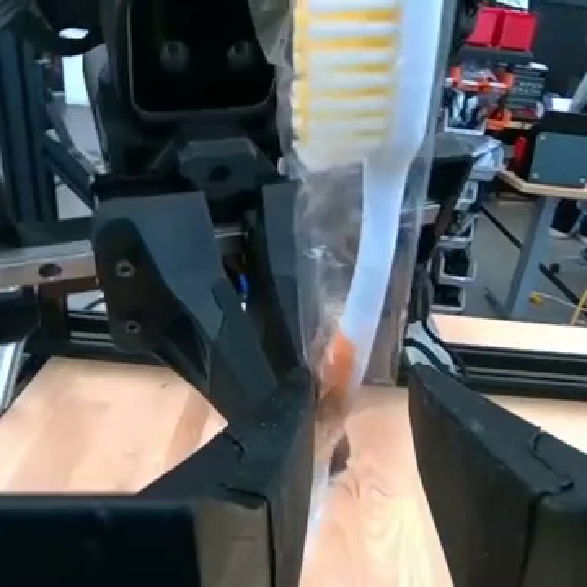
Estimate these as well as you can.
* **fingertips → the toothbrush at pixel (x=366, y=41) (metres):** 0.065
